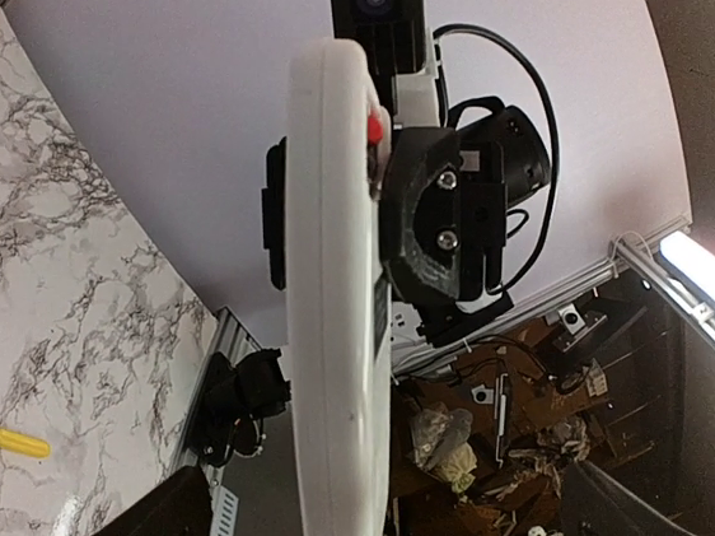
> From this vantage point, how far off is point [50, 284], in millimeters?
428 millimeters
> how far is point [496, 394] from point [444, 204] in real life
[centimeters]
87.6 centimeters
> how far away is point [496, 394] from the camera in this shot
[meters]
0.915 meters
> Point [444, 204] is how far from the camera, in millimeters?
146 millimeters
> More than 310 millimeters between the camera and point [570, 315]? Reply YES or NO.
YES
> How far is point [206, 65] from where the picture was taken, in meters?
0.582 meters
